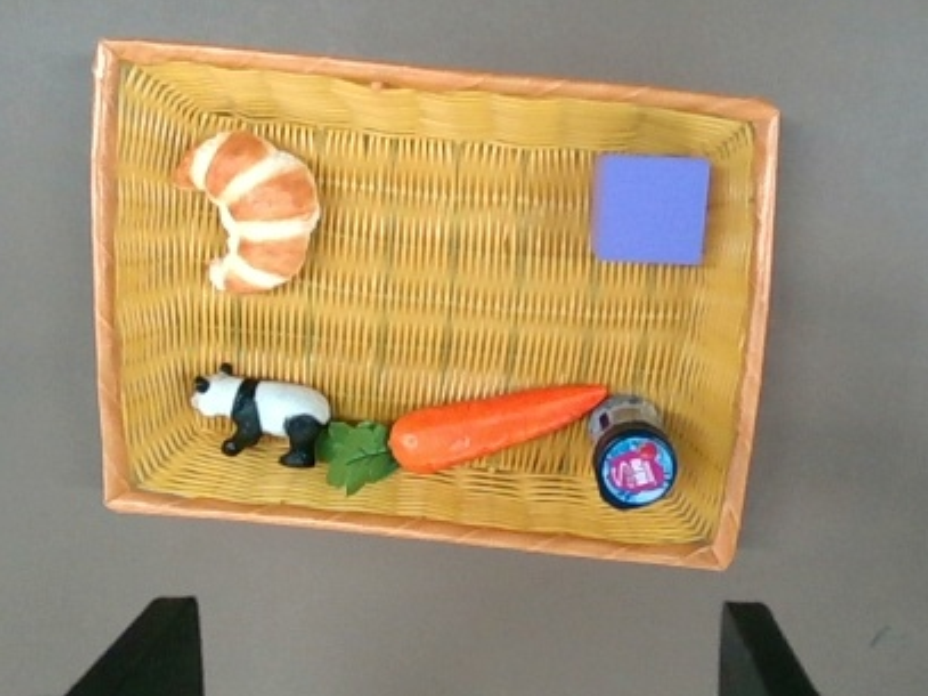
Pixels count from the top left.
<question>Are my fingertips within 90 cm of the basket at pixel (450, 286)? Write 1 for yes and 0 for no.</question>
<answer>1</answer>
